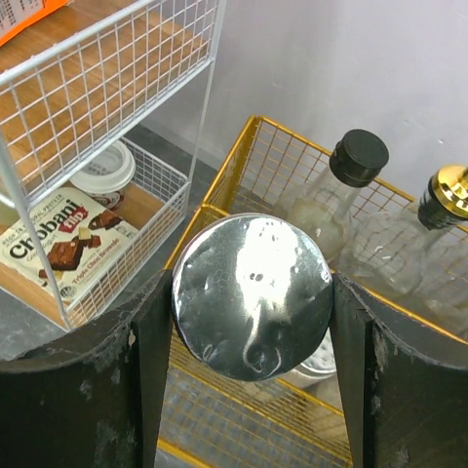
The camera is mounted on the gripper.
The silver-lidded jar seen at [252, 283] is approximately 5.5 centimetres in width.
